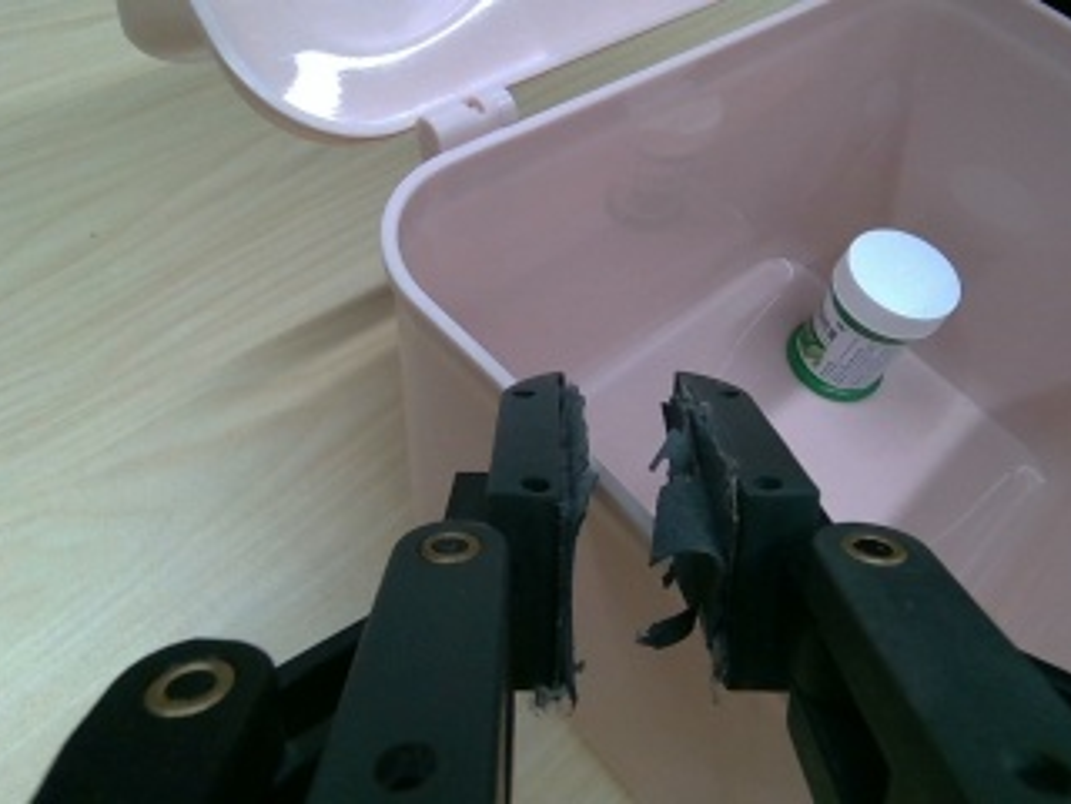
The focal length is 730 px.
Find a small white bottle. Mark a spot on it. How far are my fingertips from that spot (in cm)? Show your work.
Where the fingertips would meet: pixel (620, 450), depth: about 11.4 cm
Small white bottle: pixel (895, 289), depth: about 24.0 cm
Ahead = object depth - fingertip depth = 24.0 - 11.4 = 12.6 cm
Right of the fingertips: about 10.2 cm
Down from the fingertips: about -4.5 cm
Straight-line distance = sqrt(ahead^2 + right^2 + down^2) = sqrt(12.6^2 + 10.2^2 + (-4.5)^2) = 16.8 cm
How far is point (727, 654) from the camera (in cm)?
8.1
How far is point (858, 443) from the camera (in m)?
0.274
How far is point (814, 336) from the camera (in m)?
0.271
